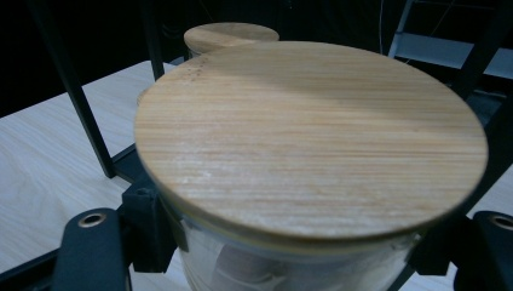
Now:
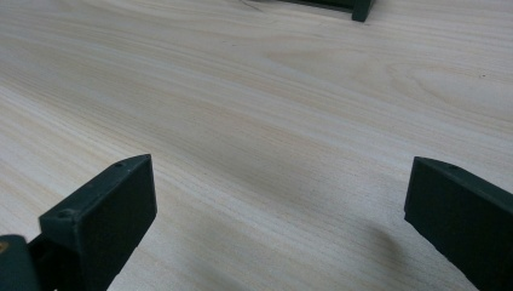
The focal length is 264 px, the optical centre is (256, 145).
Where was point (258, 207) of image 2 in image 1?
out of view
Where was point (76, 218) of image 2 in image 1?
on the gripper
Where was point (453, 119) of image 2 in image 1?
out of view
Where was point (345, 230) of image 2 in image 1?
out of view
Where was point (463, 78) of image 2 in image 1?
out of view
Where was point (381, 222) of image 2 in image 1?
out of view
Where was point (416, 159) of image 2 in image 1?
on the gripper
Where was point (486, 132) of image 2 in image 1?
out of view
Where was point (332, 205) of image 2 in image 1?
out of view
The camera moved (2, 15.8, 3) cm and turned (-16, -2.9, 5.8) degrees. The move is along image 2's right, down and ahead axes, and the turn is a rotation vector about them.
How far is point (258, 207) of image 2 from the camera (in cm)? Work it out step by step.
In image 1: out of view, so can't triangulate
Depth by eye ≈ 11.5 cm
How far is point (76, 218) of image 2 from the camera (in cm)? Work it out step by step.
In image 1: it moves with the camera, so can't triangulate
Depth by eye ≈ 5.4 cm
